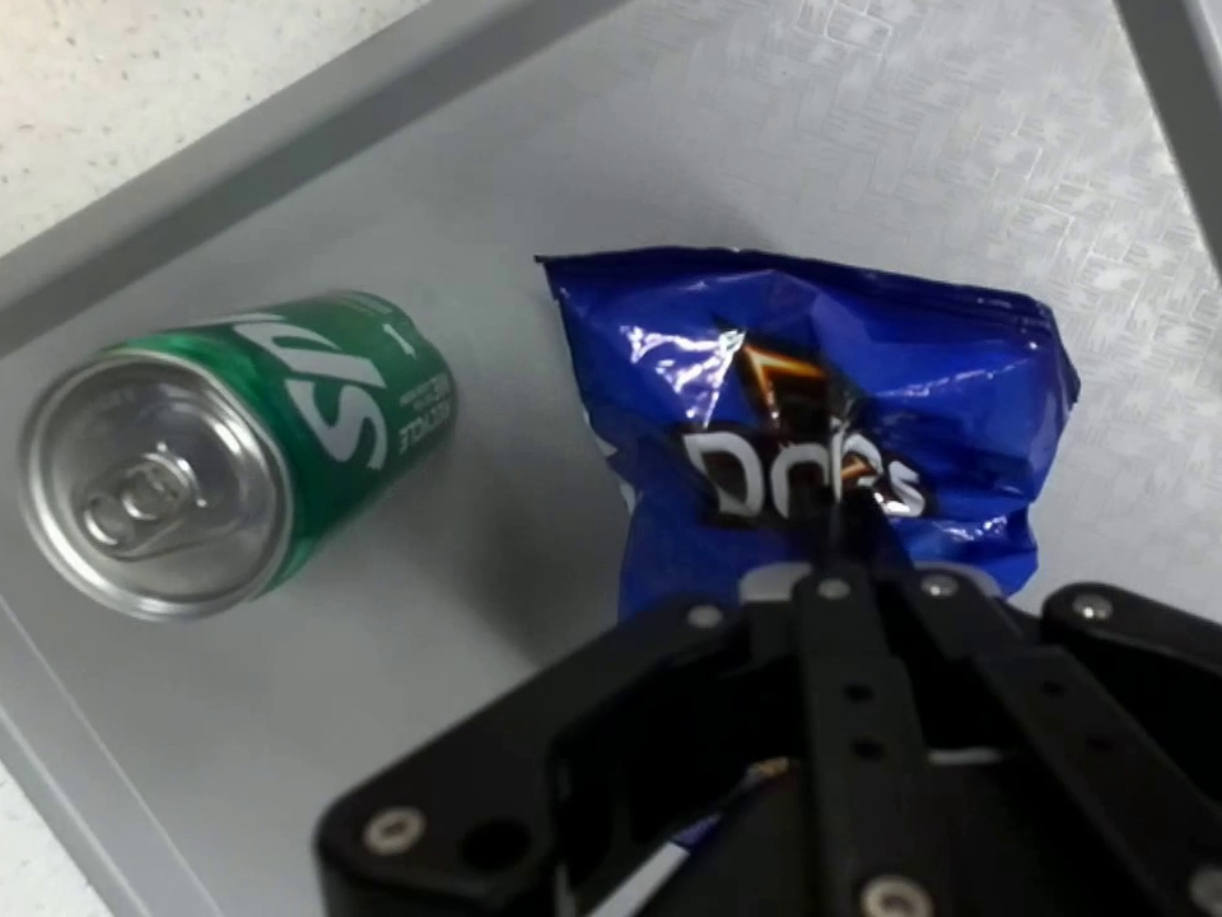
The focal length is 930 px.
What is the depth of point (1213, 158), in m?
0.251
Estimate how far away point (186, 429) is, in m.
0.174
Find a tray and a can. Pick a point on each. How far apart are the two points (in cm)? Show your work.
Tray: pixel (903, 135), depth ≈ 25.4 cm
Can: pixel (229, 431), depth ≈ 17.4 cm
Difference in the image plane ≈ 16.8 cm
Depth difference = 25.4 - 17.4 = 8.0 cm
Total distance = √(difference in the image plane² + depth difference²) = √(16.8² + 8.0²) = 18.6 cm
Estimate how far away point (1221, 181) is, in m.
0.252
